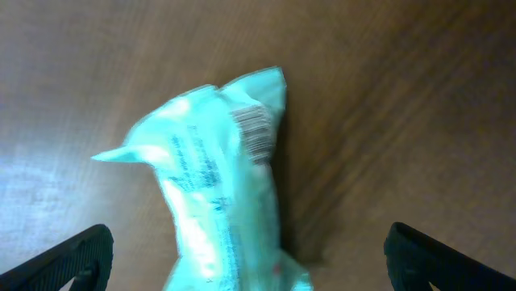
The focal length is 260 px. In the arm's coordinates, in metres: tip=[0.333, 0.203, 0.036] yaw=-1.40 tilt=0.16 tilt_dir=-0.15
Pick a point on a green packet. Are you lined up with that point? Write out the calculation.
Green packet: at (203, 138)
Spot straight below the gripper: (255, 234)
Offset right in the image ~ -0.020 m
Offset up in the image ~ 0.034 m
Image right, in the arm's axes = (cos(yaw), sin(yaw)) = (cos(-1.40), sin(-1.40)) = (0.170, -0.985)
Image up, in the arm's axes = (-sin(yaw), cos(yaw)) = (0.985, 0.170)
Move = offset right * image right + offset up * image up = -0.020 * (0.170, -0.985) + 0.034 * (0.985, 0.170) = (0.030, 0.025) m
Target = tip + move = (0.333, 0.203) + (0.030, 0.025) = (0.363, 0.228) m
Length of the move = sqrt(0.030**2 + 0.025**2) = 0.039 m
Lined up (within 0.02 m)? 0.039 >= 0.02, so no
